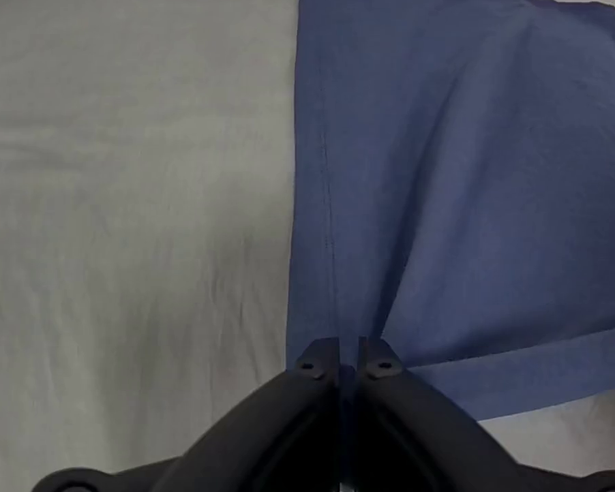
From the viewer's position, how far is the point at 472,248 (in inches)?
7.55

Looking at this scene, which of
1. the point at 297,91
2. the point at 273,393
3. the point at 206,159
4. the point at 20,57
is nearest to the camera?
the point at 273,393

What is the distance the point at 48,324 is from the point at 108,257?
0.05m

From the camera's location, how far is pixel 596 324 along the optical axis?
0.541ft

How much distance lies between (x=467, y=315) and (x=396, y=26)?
0.25m

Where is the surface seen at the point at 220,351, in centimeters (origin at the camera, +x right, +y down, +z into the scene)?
(-4.0, 5.0, 17.6)

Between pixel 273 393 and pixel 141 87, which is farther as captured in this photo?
pixel 141 87

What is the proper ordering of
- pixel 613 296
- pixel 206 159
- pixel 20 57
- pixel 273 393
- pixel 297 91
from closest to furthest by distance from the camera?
pixel 273 393, pixel 613 296, pixel 206 159, pixel 297 91, pixel 20 57

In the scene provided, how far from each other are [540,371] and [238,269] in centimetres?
15.2

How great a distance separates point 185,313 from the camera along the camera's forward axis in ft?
0.60

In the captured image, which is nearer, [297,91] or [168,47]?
[297,91]

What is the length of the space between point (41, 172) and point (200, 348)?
0.17m

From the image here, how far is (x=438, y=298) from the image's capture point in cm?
17.9

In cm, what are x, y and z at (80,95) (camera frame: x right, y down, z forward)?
(-18.3, -10.9, 25.7)

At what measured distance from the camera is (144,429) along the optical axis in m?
0.16

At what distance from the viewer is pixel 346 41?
280 millimetres

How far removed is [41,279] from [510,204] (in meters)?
0.27

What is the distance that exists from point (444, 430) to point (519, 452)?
124 mm

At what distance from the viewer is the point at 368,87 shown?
25.1 centimetres

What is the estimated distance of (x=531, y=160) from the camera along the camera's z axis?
0.22 meters

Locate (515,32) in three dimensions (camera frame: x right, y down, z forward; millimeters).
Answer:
(195, -195, 286)

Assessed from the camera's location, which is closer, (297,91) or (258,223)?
(258,223)

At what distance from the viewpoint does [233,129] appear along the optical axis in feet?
0.79
